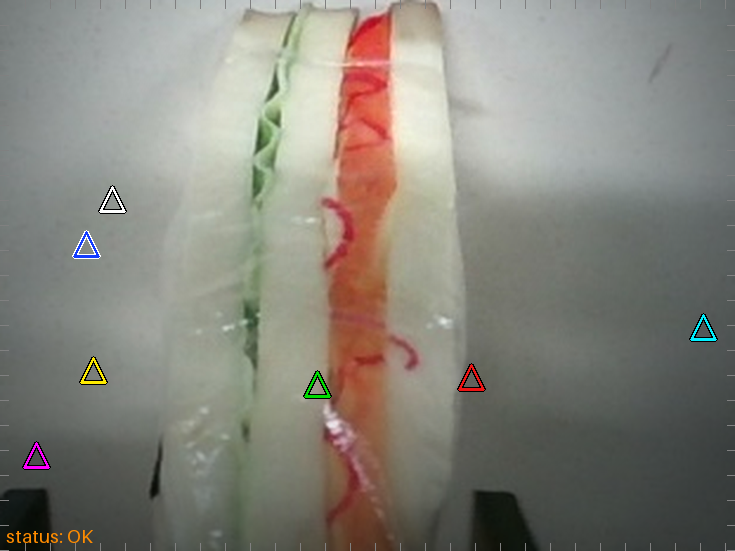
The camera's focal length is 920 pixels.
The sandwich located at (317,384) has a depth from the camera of 0.15 m.
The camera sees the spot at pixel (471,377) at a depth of 0.23 m.
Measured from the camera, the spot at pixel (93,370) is 0.23 m away.
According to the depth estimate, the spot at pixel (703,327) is 0.23 m from the camera.
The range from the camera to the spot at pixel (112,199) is 0.22 m.
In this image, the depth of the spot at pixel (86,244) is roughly 0.22 m.
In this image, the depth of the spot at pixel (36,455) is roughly 0.23 m.
